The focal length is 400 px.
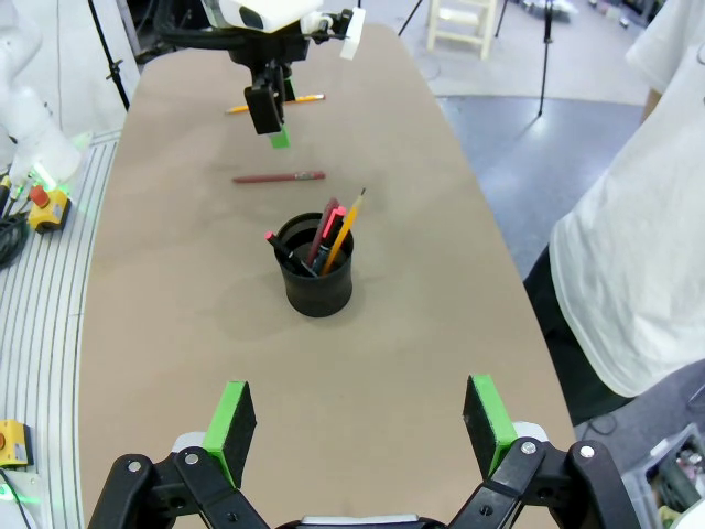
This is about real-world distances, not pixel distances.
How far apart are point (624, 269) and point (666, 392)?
137.7 cm

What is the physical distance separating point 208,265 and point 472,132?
192.1 centimetres

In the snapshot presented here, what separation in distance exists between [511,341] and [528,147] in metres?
1.91

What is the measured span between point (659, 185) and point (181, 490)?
546 mm

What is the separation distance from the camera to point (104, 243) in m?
0.53

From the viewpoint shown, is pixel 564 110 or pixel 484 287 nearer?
pixel 484 287

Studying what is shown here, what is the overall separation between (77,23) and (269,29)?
1746 mm

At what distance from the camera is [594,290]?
53.2cm

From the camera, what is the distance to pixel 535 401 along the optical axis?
426 mm

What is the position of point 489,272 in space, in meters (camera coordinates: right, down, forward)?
(0.181, -0.004, 0.512)

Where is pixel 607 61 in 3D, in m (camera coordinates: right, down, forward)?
(2.293, -1.937, 2.718)

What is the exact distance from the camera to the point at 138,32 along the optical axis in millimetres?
2501

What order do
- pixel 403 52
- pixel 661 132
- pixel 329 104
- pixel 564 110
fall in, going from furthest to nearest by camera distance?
pixel 564 110, pixel 403 52, pixel 329 104, pixel 661 132

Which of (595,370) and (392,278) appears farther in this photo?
(595,370)

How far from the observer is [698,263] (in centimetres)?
34.4

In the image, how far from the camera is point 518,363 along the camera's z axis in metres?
0.45

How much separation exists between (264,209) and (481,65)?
8.324ft

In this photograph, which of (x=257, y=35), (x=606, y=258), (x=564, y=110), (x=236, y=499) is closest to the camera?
(x=236, y=499)

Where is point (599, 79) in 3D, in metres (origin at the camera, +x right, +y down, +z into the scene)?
(1.979, -1.574, 2.510)

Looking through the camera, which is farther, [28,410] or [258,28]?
[28,410]

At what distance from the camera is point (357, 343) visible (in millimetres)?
464

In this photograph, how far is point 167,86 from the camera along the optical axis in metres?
0.72

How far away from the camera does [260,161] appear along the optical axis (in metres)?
0.61
